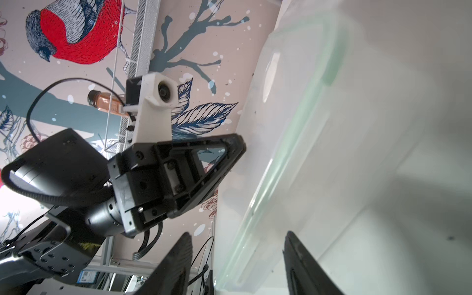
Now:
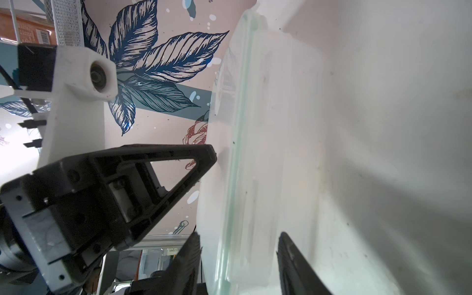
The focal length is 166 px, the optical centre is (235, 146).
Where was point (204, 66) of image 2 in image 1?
[219, 124]
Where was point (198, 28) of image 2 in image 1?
[217, 100]
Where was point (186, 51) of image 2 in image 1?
[207, 114]
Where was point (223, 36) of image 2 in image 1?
[234, 105]
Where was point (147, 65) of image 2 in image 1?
[178, 122]
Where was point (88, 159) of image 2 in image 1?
moved
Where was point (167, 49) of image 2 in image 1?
[194, 113]
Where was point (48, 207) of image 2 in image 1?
moved
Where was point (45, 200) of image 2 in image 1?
moved
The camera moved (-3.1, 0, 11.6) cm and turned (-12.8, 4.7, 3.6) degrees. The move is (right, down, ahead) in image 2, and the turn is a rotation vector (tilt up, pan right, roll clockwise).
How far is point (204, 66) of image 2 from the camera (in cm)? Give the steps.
Match in image 1: (219, 124)
Lens distortion: small, but non-square pixels can throw off triangulation
Depth ~ 42.4 cm
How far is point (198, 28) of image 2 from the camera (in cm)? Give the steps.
Match in image 1: (217, 100)
Lens distortion: small, but non-square pixels can throw off triangulation
Depth ~ 38.4 cm
